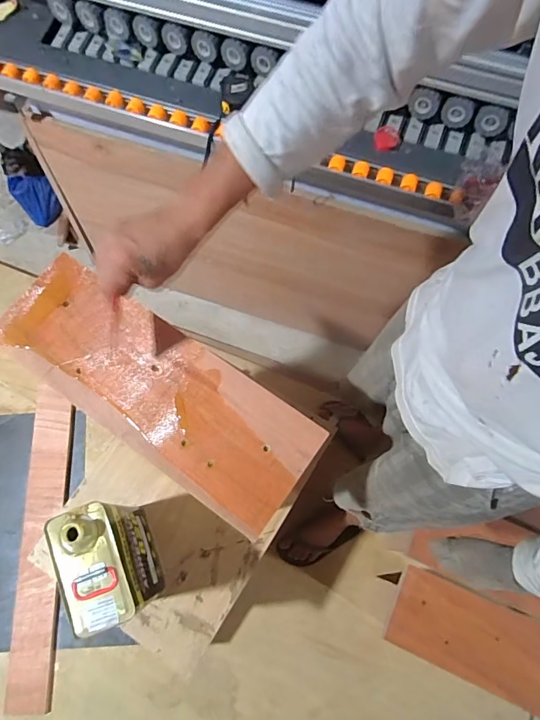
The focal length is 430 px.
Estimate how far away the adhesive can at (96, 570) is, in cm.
69.3
